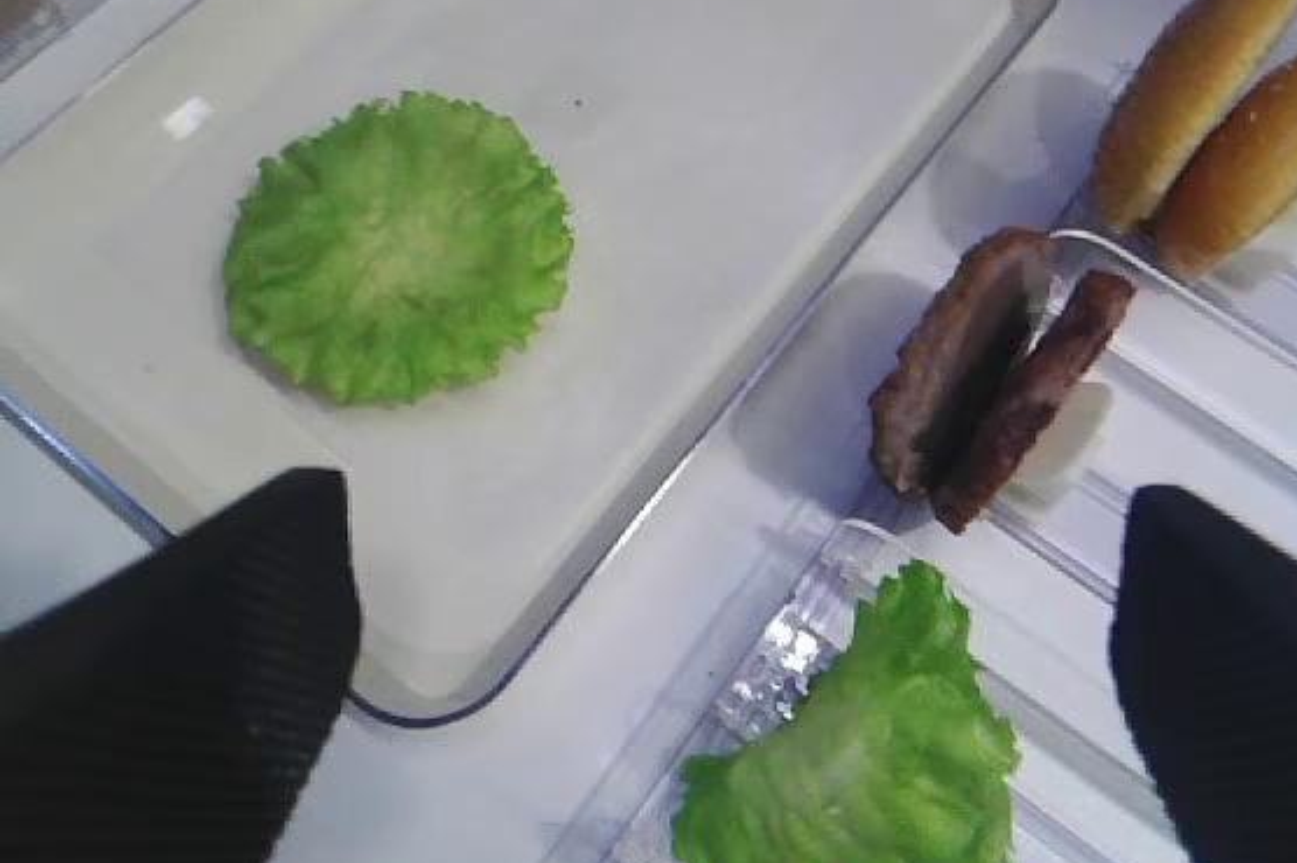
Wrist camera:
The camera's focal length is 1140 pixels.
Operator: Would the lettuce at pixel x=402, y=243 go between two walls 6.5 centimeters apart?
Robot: No
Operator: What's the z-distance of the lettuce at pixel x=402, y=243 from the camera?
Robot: The camera is 38.9 centimeters from the lettuce at pixel x=402, y=243.
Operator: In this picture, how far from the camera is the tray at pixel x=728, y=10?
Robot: That's 45.7 centimeters.
